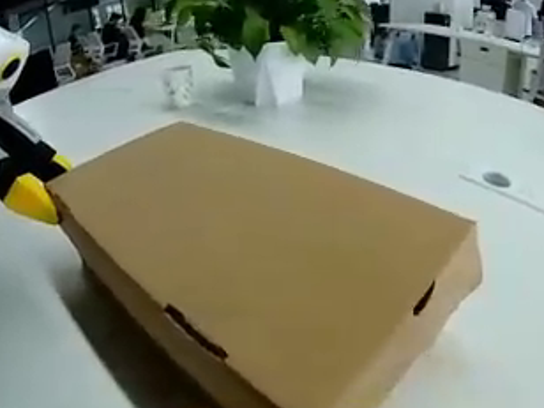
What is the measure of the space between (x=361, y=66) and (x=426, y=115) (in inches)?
20.08

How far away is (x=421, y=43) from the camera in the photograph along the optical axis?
3956 mm

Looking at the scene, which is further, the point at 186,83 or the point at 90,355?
the point at 186,83

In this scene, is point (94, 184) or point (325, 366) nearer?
point (325, 366)

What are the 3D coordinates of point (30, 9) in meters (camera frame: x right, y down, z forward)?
(-4.142, -3.547, 4.894)

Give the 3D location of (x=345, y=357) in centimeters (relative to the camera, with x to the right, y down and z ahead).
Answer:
(2.6, 5.3, 12.1)

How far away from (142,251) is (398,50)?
14.693 ft

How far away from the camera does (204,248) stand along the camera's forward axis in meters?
0.180

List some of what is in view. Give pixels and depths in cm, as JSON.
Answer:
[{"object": "small white cup", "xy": [181, 83], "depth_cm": 74.2}, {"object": "potted plant", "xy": [274, 18], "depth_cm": 59.4}, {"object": "box", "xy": [274, 264], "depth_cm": 16.6}]

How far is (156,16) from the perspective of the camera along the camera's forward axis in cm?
531.2

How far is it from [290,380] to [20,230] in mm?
433

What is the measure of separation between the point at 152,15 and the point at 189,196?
20.726 feet

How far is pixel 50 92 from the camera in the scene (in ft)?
4.344

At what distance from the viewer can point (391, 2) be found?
16.009ft

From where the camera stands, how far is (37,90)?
2228 millimetres

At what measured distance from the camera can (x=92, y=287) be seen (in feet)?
0.990

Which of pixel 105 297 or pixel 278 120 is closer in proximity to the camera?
pixel 105 297

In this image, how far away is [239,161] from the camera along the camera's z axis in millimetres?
254
